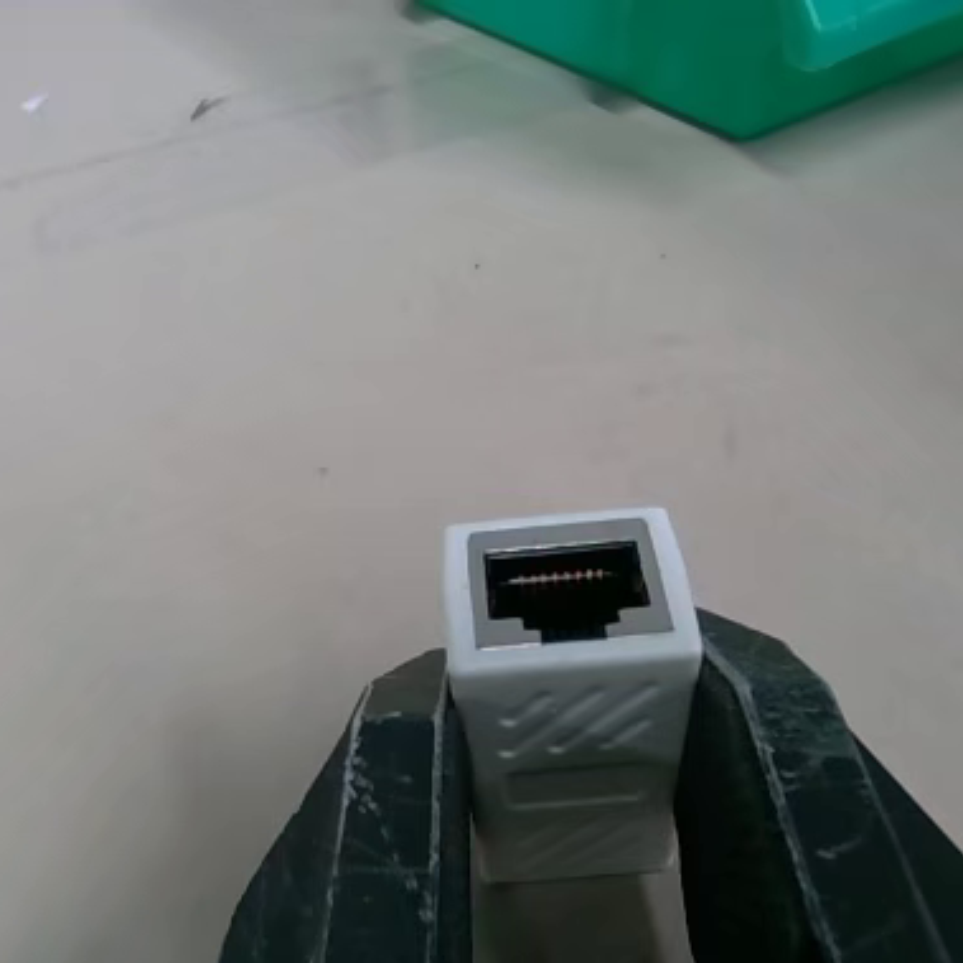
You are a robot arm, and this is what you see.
the white coupler major axis length (centimeters) ... 3.5
estimated width of the white coupler (centimeters) ... 2.0
